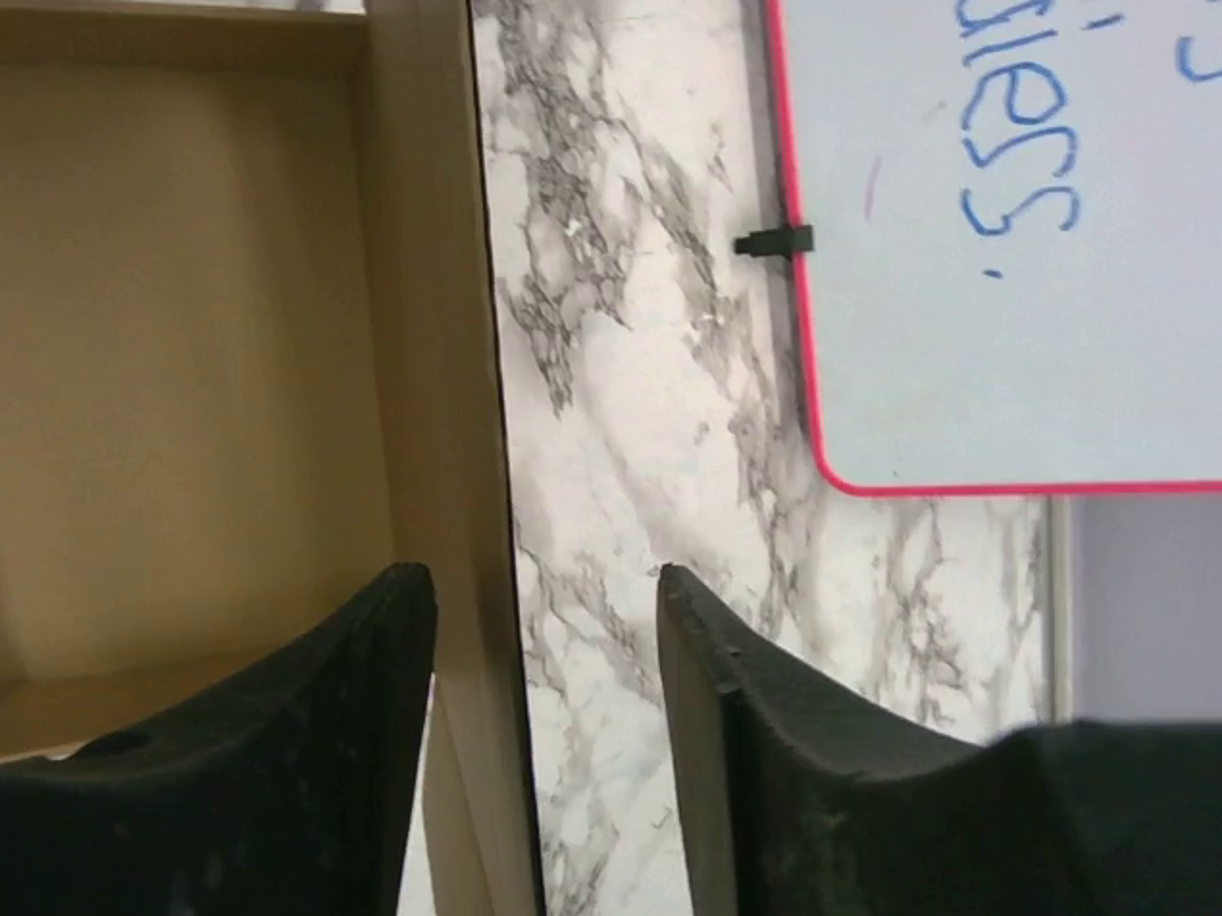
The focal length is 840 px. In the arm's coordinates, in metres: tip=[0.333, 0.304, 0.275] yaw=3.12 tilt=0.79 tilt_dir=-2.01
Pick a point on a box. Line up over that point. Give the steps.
Box: at (137, 210)
Where the gripper would land: (349, 422)
Offset right in the picture ≈ -0.079 m
Offset up in the picture ≈ 0.090 m
Picture right, in the arm's axes = (cos(yaw), sin(yaw)) = (cos(3.12), sin(3.12)) = (-1.000, 0.022)
Picture up, in the arm's axes = (-sin(yaw), cos(yaw)) = (-0.022, -1.000)
Move = offset right × picture right + offset up × picture up = -0.079 × (-1.000, 0.022) + 0.090 × (-0.022, -1.000) = (0.077, -0.092) m
Goal = tip + move = (0.333, 0.304) + (0.077, -0.092) = (0.410, 0.212) m
Length of the move = √(0.077² + (-0.092)²) = 0.120 m
Lined up before moving (within 0.02 m)? 0.120 ≥ 0.02, so no
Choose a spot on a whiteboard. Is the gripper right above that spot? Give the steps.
Whiteboard: at (1084, 168)
Where the gripper would land: (349, 422)
Offset right in the picture ≈ 0.296 m
Offset up in the picture ≈ 0.108 m
Picture right, in the arm's axes = (cos(yaw), sin(yaw)) = (cos(3.12), sin(3.12)) = (-1.000, 0.022)
Picture up, in the arm's axes = (-sin(yaw), cos(yaw)) = (-0.022, -1.000)
Move = offset right × picture right + offset up × picture up = 0.296 × (-1.000, 0.022) + 0.108 × (-0.022, -1.000) = (-0.298, -0.101) m
Goal = tip + move = (0.333, 0.304) + (-0.298, -0.101) = (0.035, 0.203) m
Length of the move = √((-0.298)² + (-0.101)²) = 0.315 m
Lined up (within 0.02 m)? 0.315 ≥ 0.02, so no
